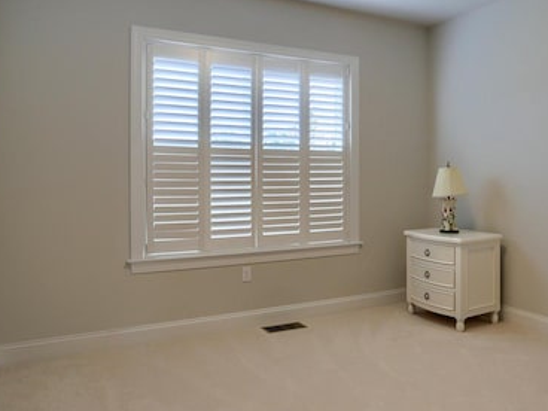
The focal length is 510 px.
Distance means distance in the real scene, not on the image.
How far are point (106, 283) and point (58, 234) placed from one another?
0.45 meters

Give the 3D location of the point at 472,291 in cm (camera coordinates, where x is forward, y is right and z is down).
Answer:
(378, 153, 66)

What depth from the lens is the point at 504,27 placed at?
3872 mm

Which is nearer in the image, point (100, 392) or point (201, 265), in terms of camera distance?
point (100, 392)

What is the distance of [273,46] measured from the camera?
4.03 m

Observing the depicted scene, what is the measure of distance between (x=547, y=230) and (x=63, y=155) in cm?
346

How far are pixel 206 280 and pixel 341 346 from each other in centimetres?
113

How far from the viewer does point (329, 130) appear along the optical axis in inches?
170

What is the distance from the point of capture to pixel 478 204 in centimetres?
421

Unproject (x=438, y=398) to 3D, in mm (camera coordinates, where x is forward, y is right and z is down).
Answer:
(2634, 868, 1010)

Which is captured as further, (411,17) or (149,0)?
(411,17)

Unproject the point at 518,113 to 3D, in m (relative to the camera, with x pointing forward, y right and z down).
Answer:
(3.78, 1.95, -0.73)

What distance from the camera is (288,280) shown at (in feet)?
13.8

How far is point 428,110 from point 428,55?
54 cm

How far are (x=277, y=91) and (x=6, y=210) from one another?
2.05 metres

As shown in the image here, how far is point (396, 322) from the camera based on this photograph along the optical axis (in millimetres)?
4021

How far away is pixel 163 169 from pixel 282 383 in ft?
5.62

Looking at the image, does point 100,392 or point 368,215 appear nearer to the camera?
point 100,392

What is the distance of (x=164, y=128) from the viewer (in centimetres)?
372

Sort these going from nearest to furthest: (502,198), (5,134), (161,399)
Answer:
(161,399), (5,134), (502,198)

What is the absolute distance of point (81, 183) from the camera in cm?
356

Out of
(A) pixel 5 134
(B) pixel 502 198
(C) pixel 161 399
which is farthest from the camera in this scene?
(B) pixel 502 198

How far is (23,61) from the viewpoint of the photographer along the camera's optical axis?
3391 mm
